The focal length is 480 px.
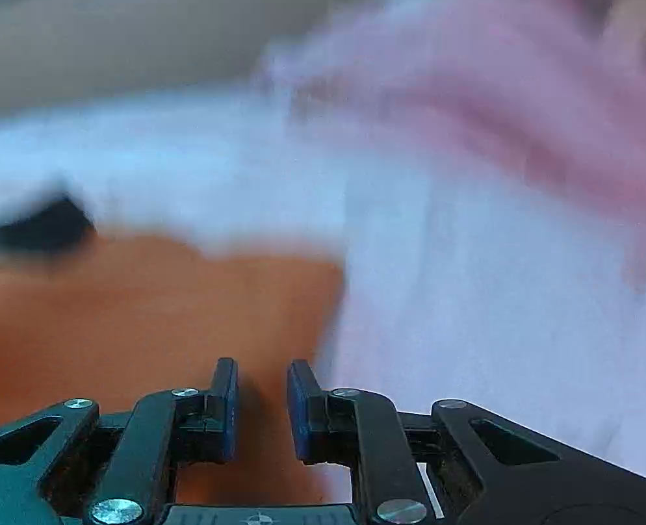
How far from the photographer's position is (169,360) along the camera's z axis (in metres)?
0.206

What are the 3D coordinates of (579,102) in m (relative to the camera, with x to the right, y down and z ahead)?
(0.275, -0.164, 0.438)

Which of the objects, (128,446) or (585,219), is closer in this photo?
(128,446)

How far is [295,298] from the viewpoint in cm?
25.1

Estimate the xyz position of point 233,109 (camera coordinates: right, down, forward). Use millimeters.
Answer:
(-140, -247, 739)

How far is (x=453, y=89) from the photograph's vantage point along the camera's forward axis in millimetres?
483

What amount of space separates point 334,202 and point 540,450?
318 millimetres

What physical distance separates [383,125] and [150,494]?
49.2cm

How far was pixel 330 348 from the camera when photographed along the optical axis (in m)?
0.229

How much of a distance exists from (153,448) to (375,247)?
0.842 feet

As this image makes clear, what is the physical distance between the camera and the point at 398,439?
7.9 cm

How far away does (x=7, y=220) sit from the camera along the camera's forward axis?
1.094ft

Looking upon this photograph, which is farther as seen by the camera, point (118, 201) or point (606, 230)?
point (118, 201)

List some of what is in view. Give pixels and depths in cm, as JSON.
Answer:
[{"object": "rumpled pink blanket", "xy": [520, 98], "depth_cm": 44.9}]

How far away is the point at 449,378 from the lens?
0.694 feet

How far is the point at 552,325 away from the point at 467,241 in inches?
3.91

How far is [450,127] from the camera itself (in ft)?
1.590

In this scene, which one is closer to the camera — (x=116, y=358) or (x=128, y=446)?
(x=128, y=446)
